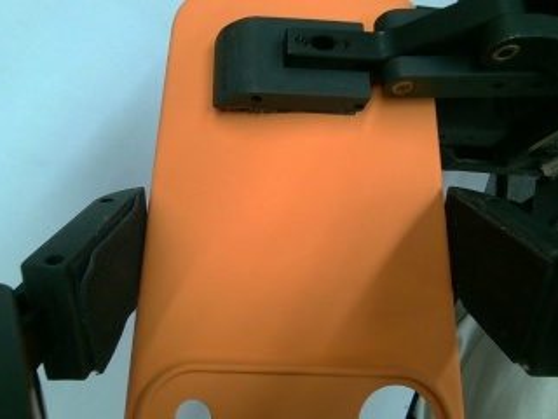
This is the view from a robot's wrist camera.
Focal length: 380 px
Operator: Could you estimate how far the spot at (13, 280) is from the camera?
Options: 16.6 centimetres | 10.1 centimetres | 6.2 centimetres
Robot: 16.6 centimetres
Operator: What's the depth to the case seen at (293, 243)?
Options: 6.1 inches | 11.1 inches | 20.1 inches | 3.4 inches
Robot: 3.4 inches
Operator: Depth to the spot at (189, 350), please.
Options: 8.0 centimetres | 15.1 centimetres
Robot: 8.0 centimetres
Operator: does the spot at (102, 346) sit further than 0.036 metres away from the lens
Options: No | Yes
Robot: Yes
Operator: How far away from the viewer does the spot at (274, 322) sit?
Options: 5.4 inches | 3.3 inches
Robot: 3.3 inches
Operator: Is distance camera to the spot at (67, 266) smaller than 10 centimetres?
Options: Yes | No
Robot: Yes
